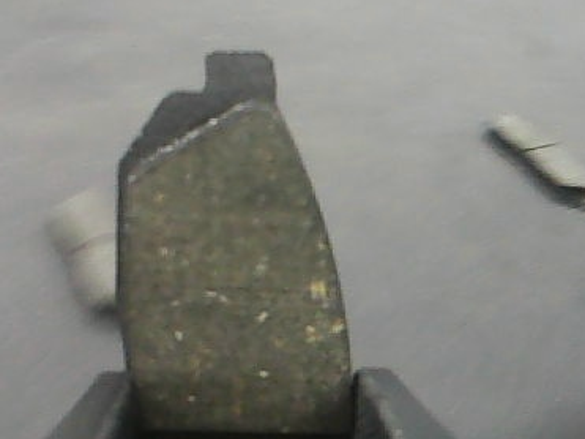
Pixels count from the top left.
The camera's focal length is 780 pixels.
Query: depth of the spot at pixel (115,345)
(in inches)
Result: 15.9 in
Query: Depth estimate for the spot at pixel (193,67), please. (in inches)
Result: 25.8 in
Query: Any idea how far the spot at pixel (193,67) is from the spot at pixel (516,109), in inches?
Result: 10.9 in
